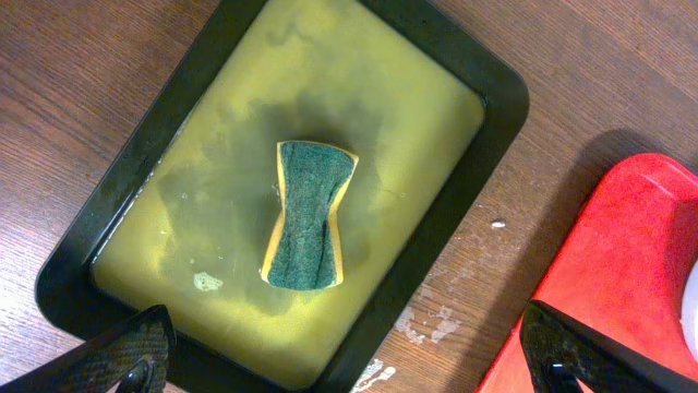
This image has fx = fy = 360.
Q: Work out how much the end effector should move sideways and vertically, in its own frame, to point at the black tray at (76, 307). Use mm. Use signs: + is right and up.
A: (-159, -75)
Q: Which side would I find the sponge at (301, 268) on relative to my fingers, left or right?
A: left
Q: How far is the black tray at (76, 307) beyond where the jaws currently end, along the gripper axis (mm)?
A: 84
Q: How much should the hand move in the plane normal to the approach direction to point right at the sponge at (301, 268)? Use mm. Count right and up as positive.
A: (-29, -62)
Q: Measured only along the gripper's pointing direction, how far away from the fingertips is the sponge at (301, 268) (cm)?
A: 10.5
